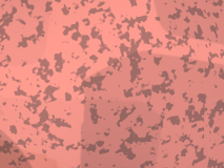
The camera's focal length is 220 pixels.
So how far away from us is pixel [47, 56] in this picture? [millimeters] Approx. 80 millimeters
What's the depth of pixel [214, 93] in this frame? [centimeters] Approx. 9.2 centimeters
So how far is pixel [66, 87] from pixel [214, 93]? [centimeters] Approx. 6.5 centimeters
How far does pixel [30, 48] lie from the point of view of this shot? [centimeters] Approx. 7.8 centimeters
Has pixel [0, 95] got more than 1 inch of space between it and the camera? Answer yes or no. Yes
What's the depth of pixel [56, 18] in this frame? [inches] Approx. 3.1 inches
